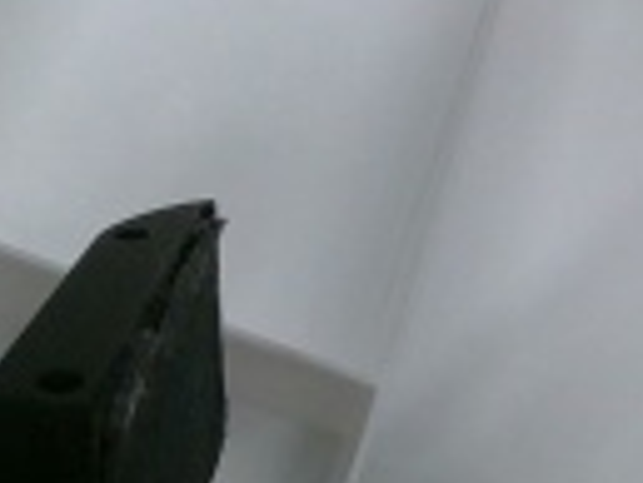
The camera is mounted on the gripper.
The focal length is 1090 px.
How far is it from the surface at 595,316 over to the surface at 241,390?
0.054 metres
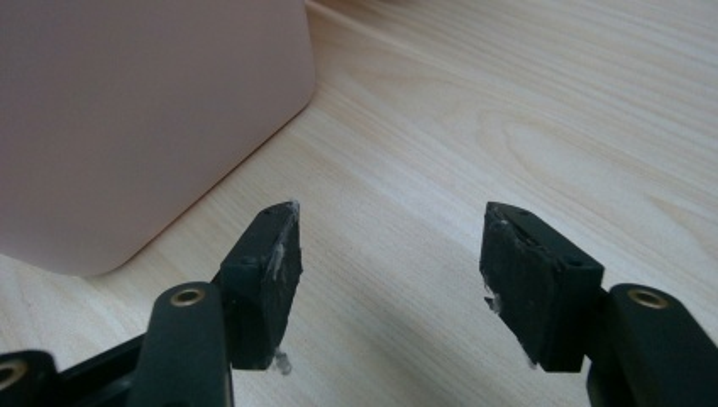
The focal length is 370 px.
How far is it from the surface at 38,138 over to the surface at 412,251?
0.128 metres
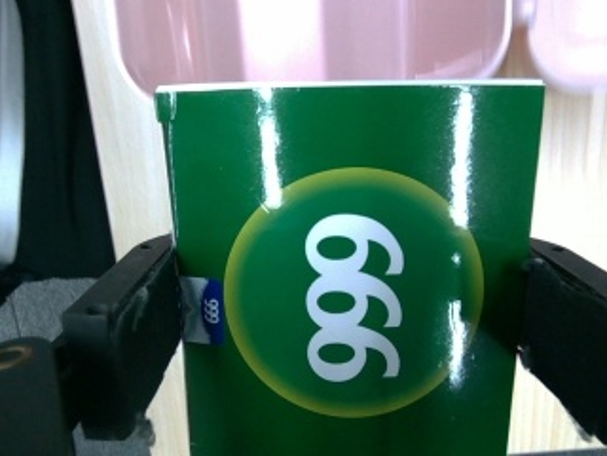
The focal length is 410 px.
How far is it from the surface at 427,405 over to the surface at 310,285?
0.036 metres
